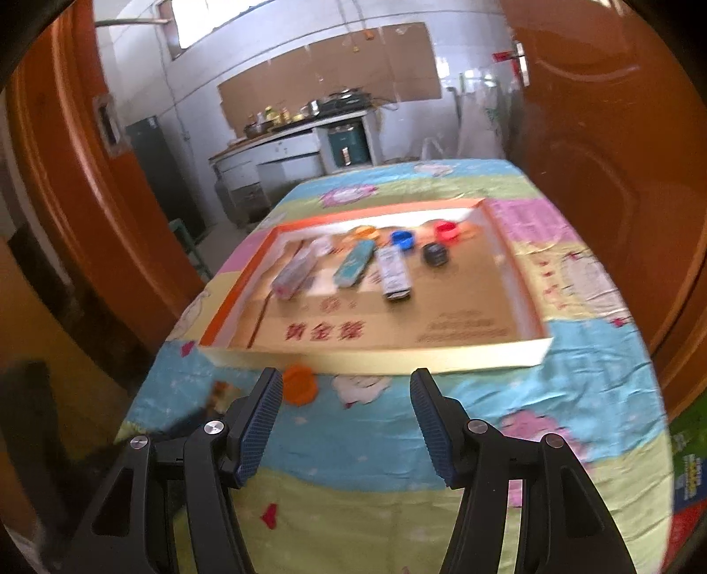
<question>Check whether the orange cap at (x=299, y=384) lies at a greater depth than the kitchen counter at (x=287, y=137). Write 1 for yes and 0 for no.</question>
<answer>0</answer>
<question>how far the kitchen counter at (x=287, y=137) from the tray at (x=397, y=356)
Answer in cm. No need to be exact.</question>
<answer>The Euclidean distance from the kitchen counter at (x=287, y=137) to the tray at (x=397, y=356) measures 177 centimetres.</answer>
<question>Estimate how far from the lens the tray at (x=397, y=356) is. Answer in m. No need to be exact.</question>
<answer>The tray at (x=397, y=356) appears at a camera distance of 0.18 metres.</answer>
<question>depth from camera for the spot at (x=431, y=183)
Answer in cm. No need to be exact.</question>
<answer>The spot at (x=431, y=183) lies at roughly 46 centimetres from the camera.</answer>
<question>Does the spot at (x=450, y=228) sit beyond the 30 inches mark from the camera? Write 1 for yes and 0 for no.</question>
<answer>0</answer>
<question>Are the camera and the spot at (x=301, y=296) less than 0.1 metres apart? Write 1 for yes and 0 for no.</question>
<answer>0</answer>
